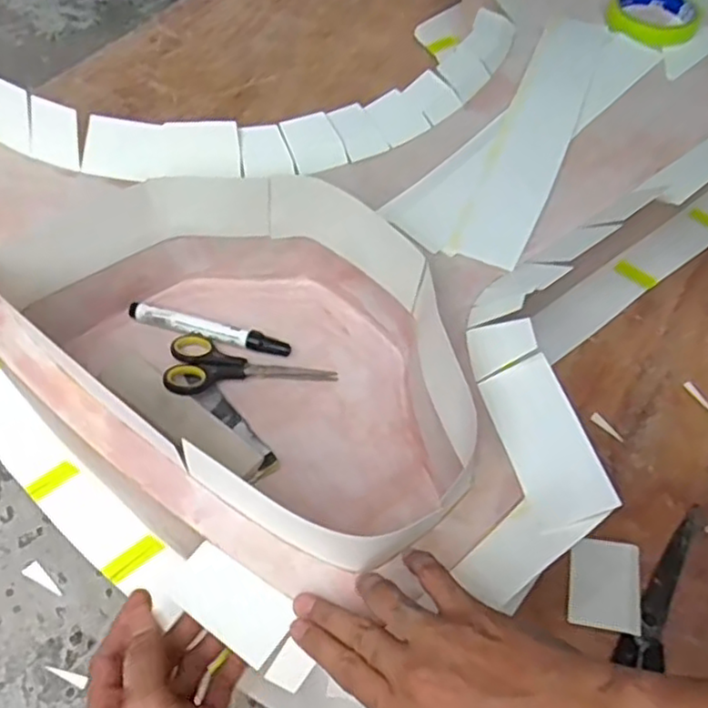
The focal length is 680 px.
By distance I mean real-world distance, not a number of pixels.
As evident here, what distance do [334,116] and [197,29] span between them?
460mm

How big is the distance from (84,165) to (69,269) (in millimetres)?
110

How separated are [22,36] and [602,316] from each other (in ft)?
4.13

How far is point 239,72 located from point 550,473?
69.0 centimetres

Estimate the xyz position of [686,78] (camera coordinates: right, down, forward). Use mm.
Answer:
(326, -271, 689)

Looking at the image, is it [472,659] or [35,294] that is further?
[35,294]

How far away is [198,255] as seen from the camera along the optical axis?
0.59 metres

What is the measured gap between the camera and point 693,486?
0.59 m

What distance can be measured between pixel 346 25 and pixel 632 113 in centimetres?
48.2

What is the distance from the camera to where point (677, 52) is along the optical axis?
69.8 cm

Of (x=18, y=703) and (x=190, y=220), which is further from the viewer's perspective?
(x=18, y=703)

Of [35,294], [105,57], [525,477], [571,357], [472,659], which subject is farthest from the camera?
[105,57]

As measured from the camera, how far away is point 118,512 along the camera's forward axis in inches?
21.55

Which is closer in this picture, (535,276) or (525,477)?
(525,477)

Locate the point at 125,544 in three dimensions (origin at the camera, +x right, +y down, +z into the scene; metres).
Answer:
(-0.182, 0.151, 0.531)

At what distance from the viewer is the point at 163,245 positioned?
0.58m

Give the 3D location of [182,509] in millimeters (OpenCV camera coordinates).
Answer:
(-106, 96, 414)

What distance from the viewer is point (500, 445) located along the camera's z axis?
45.5cm

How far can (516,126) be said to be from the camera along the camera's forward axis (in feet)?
2.04

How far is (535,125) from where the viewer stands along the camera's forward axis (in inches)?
24.39

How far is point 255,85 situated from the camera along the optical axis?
0.88 metres

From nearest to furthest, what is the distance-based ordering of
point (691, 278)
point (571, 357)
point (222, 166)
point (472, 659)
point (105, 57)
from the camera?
1. point (472, 659)
2. point (222, 166)
3. point (571, 357)
4. point (691, 278)
5. point (105, 57)

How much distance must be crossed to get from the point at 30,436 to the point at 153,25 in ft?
2.11
